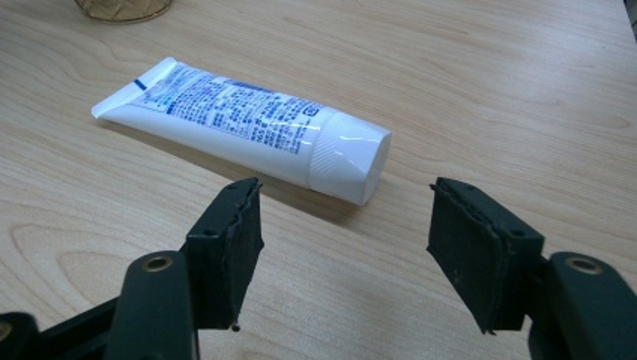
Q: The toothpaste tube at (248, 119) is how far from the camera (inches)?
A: ~5.8 in
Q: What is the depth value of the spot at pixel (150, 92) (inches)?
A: ~7.3 in
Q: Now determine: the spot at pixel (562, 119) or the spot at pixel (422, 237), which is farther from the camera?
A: the spot at pixel (562, 119)
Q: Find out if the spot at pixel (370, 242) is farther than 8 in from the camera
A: no
